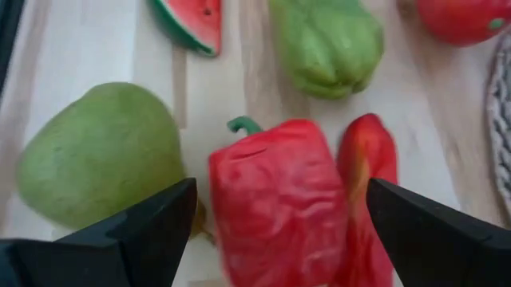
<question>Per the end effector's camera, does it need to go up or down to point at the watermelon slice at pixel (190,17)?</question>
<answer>Up in the wrist-cam view.</answer>
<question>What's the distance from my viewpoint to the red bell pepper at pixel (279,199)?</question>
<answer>Looks like 11 cm.</answer>
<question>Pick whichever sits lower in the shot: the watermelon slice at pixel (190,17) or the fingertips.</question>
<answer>In the shot, the fingertips appear lower than the watermelon slice at pixel (190,17).</answer>
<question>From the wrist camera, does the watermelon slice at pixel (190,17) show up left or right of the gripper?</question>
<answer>Left, judging by the image.</answer>
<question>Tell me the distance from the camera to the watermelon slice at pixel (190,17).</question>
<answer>Approximately 20 cm.</answer>
